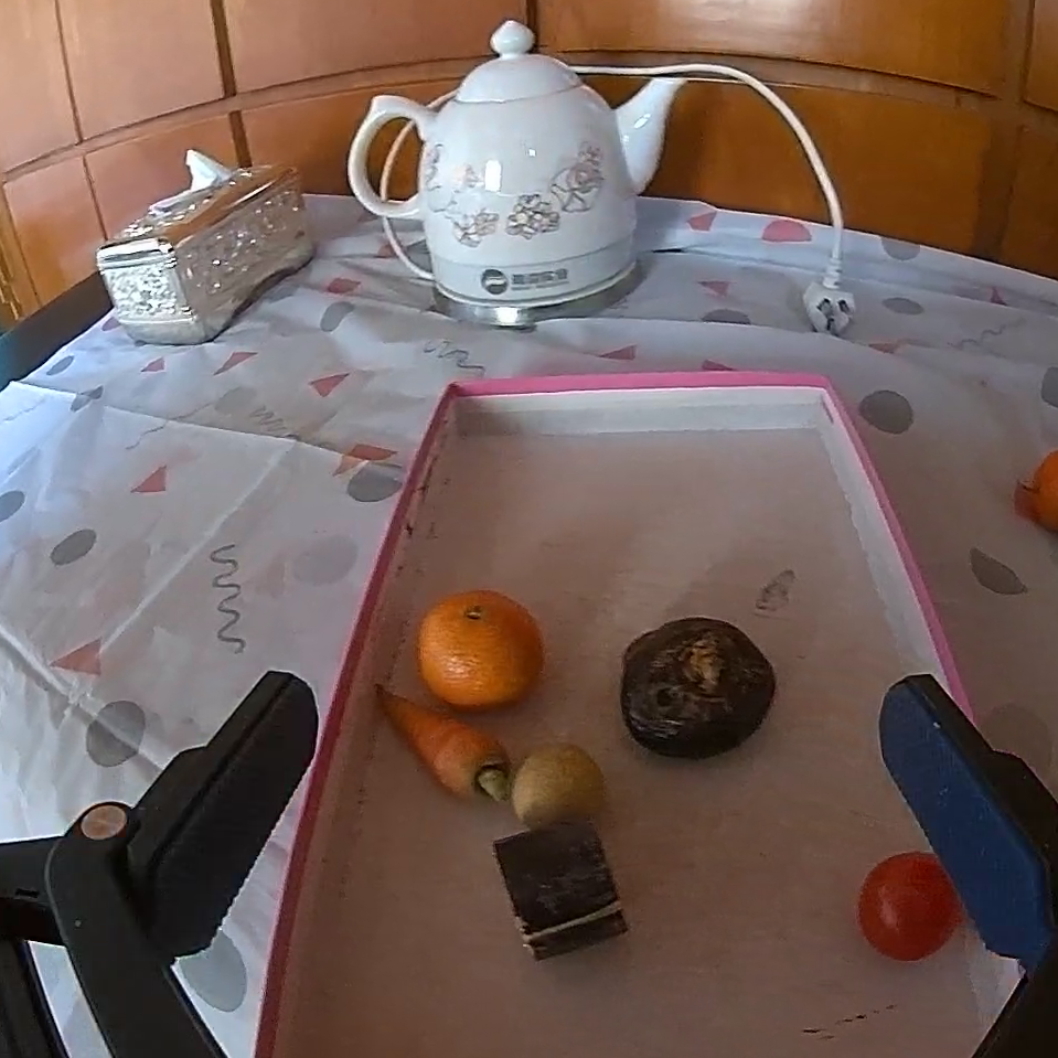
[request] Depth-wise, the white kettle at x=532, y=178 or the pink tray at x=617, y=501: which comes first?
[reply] pink tray
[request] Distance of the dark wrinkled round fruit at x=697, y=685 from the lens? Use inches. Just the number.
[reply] 7.5
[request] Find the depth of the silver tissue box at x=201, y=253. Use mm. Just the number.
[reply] 437
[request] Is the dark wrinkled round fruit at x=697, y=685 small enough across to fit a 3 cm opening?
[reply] No
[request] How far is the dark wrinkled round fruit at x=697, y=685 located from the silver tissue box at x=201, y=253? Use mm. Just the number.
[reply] 476
